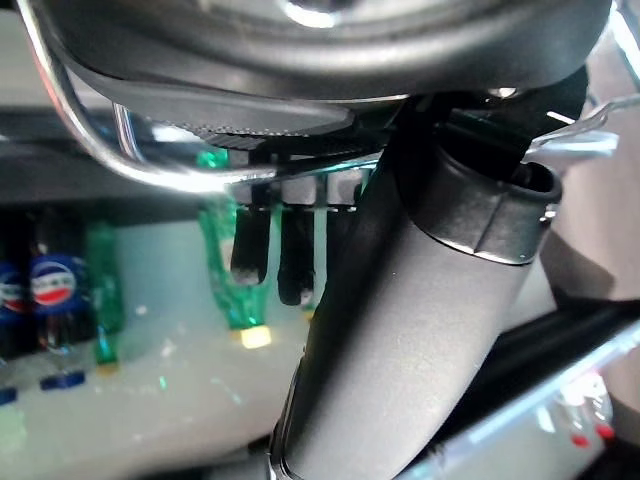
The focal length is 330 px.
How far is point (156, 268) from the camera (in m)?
0.551
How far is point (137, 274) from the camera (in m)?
0.538
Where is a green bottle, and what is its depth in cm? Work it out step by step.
Location: (110, 319)
Opposite edges: (100, 222), (112, 371)
Size in the image = sqrt((112 - 100)^2 + (371 - 222)^2) = 149 px
True size: about 22.3 cm
Distance = focal length * true size / size in the image = 330 * 22.3 / 149 = 49.4 cm
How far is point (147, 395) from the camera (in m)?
0.500
